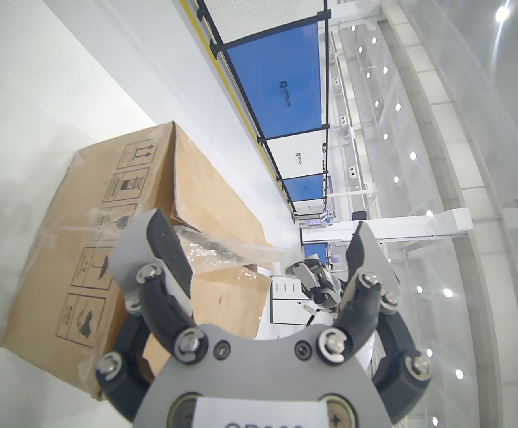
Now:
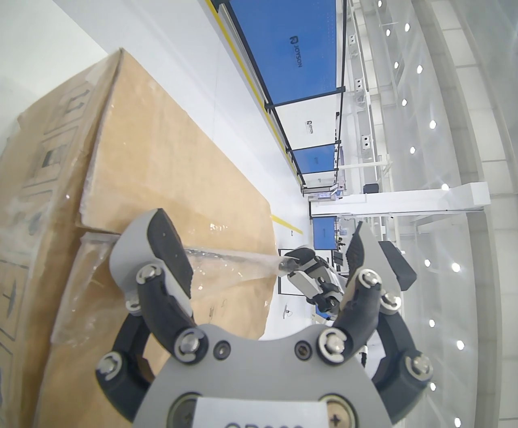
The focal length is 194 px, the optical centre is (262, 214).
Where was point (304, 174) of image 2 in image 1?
[295, 202]
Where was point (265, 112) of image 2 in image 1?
[257, 145]
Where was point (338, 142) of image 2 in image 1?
[326, 172]
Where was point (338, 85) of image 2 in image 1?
[323, 122]
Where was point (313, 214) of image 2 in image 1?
[304, 240]
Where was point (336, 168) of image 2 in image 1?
[324, 196]
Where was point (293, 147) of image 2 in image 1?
[283, 177]
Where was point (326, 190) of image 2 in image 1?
[316, 217]
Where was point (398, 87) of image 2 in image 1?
[379, 123]
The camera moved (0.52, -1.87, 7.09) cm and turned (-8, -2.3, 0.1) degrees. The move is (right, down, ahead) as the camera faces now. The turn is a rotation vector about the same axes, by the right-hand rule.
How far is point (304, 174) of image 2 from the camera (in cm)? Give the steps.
In image 1: (295, 202)
Lens distortion: small
Corrected for the turn = (295, 202) rotated by (8, 2.3, -0.1) degrees = (304, 174)
Disparity in x = 304 - 304 = 0 px, too small to triangulate
Estimated depth ~ 468.5 cm
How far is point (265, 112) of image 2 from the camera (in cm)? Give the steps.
In image 1: (257, 145)
Lens distortion: small
Corrected for the turn = (257, 145) rotated by (8, 2.3, -0.1) degrees = (265, 113)
Disparity in y = 113 - 112 = 1 px, too small to triangulate
Estimated depth ~ 264.9 cm
